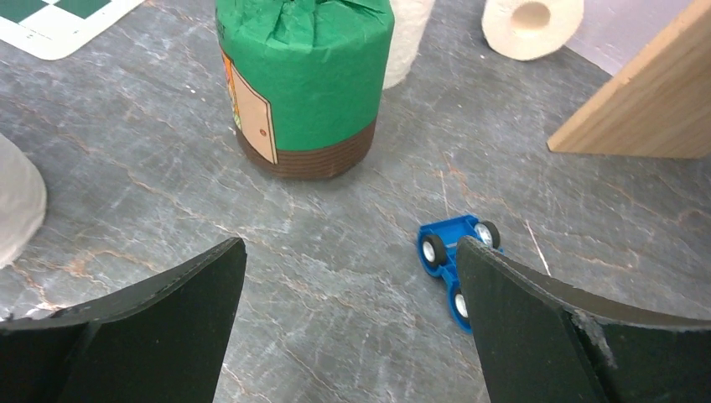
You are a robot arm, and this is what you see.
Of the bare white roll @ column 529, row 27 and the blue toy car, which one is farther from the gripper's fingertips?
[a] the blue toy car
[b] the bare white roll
[b]
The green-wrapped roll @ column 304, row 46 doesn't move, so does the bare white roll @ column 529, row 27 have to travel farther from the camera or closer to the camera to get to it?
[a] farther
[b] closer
[b]
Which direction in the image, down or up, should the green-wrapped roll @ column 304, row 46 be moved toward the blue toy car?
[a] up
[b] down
[b]
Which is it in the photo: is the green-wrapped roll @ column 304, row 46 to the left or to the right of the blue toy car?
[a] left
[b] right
[a]
